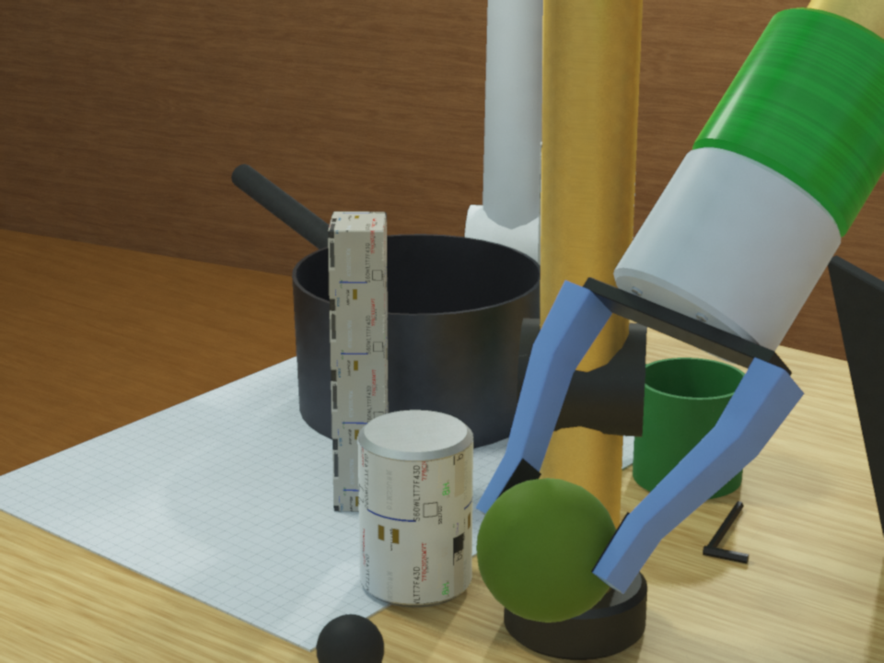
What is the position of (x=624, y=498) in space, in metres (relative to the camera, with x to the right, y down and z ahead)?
(0.134, 0.122, 1.312)

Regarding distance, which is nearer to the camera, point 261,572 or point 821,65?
point 821,65

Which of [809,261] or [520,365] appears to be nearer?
[809,261]

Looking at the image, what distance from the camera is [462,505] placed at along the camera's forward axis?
114.4cm

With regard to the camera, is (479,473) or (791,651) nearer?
(791,651)

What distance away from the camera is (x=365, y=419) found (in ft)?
4.131

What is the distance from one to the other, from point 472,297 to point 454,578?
41.4cm

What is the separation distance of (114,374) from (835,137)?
2990 mm

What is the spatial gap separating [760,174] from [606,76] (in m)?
0.257

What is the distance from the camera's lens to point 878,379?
1.144 meters

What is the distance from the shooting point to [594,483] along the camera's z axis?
107.6 cm

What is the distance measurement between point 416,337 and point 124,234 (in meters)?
3.074

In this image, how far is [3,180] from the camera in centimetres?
442.4

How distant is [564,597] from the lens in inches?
27.12

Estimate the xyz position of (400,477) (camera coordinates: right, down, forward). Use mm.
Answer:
(-26, 91, 1121)

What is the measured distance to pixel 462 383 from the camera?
1.363 metres

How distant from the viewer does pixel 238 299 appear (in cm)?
399.5
